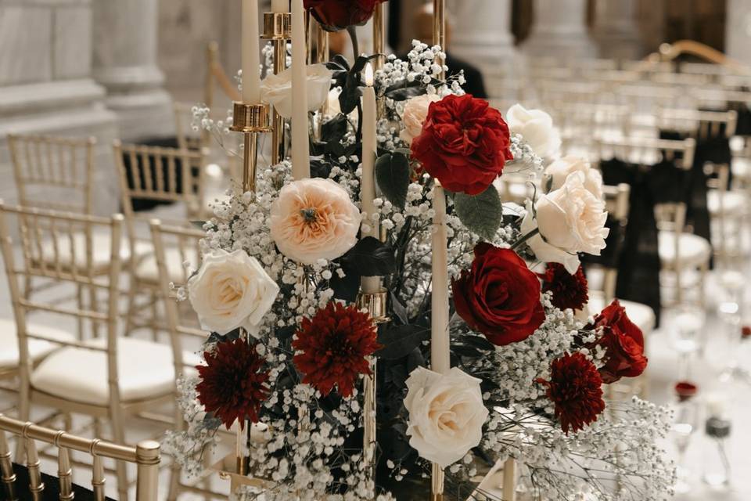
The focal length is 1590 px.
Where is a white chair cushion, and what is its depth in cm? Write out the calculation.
Position in the image: (92, 372)
Opposite edges: (31, 378), (197, 361)
Size in pixels = √((197 − 31)² + (378 − 361)²) = 167 px
Actual size ≈ 37.1 cm
Depth = focal length × actual size / size in pixels = 1590 × 37.1 / 167 = 353.2 cm
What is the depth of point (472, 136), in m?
2.145
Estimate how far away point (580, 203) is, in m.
2.244
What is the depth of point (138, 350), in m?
3.681
